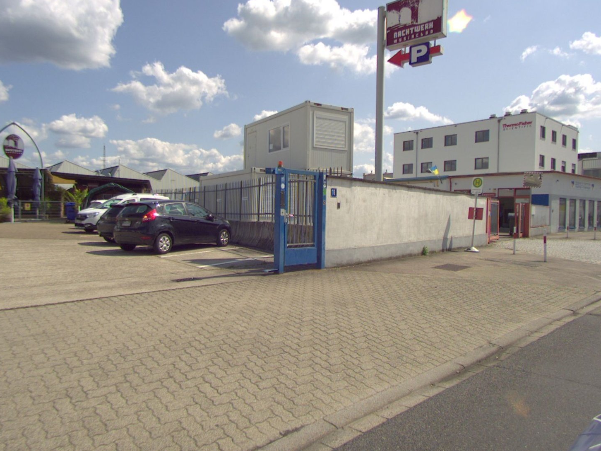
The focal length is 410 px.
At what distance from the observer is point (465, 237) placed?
1591 cm

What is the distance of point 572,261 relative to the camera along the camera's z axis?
13.4 meters

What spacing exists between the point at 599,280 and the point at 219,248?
32.2ft

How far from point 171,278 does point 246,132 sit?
15.0 m

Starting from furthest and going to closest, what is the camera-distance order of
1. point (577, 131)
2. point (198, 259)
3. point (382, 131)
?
point (577, 131), point (382, 131), point (198, 259)

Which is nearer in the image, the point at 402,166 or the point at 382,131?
the point at 382,131

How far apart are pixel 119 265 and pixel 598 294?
32.4 ft

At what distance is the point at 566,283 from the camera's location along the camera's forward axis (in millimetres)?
9321

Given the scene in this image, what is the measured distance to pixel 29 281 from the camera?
6777mm

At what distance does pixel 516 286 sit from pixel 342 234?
360cm

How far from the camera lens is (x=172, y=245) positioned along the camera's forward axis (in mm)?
11227

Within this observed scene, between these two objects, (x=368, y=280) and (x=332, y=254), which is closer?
(x=368, y=280)

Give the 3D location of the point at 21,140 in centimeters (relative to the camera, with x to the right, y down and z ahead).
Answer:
(-2317, -680, 3269)

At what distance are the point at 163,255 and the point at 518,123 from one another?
54949 mm

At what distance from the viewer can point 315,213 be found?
8872 millimetres

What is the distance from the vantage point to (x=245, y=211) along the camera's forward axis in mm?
15704

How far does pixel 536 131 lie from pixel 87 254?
5562 cm

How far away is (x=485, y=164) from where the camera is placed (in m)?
57.3

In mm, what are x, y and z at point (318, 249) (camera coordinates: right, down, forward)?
(396, 492, 8992)

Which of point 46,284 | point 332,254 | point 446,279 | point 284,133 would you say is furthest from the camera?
point 284,133

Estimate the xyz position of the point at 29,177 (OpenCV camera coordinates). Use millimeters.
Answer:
(-25396, -4284, 37034)

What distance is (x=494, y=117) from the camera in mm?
56001

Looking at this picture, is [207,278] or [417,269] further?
[417,269]
